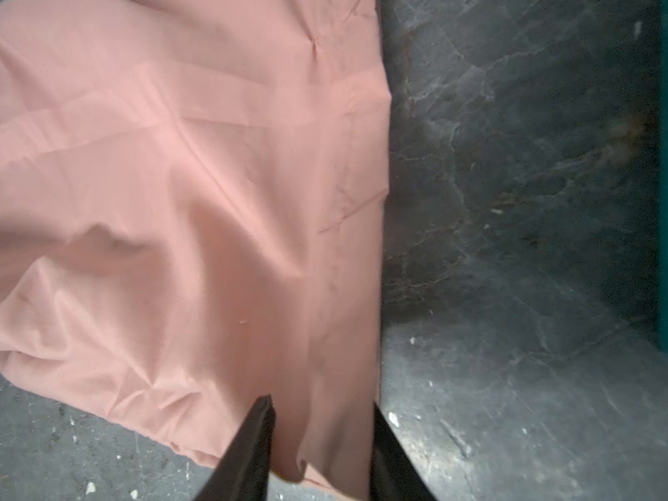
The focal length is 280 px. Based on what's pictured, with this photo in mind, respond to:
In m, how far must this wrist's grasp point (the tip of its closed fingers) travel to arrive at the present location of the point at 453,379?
0.074

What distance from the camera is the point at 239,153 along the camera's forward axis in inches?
5.50

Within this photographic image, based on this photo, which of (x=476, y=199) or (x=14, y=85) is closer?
(x=476, y=199)

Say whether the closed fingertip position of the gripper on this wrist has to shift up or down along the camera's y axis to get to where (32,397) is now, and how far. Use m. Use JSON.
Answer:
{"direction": "down", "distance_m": 0.078}

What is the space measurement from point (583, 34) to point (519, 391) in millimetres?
141

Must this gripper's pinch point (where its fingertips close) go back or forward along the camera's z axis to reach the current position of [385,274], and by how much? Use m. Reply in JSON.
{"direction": "forward", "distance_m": 0.050}

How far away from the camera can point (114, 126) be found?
0.535 feet

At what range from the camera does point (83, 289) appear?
146 mm

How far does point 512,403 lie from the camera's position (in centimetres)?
12.6

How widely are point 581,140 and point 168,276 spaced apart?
199mm

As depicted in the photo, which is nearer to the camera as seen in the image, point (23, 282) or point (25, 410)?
point (23, 282)

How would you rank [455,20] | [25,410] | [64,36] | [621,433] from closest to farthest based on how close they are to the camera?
[621,433] → [455,20] → [64,36] → [25,410]

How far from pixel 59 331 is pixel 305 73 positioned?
19.9 centimetres

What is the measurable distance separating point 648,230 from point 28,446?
1.516ft

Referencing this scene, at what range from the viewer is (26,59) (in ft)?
0.553

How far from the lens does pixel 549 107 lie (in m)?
0.125

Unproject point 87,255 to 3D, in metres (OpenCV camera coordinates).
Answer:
(-0.149, 0.003, 0.160)

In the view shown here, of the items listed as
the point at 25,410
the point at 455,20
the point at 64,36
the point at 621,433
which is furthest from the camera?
the point at 25,410

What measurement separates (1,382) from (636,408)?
1.578ft

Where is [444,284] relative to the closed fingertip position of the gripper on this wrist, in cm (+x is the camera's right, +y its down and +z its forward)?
(5.9, -3.5, 4.2)

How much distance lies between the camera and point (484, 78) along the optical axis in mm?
132

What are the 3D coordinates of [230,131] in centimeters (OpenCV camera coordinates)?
(-5.3, -5.7, 14.1)

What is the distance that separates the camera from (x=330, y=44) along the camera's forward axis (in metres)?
0.140

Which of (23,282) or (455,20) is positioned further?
(23,282)

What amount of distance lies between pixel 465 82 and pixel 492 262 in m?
0.079

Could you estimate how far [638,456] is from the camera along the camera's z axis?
114 mm

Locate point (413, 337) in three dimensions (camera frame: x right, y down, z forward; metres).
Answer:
(0.038, 0.040, 0.140)
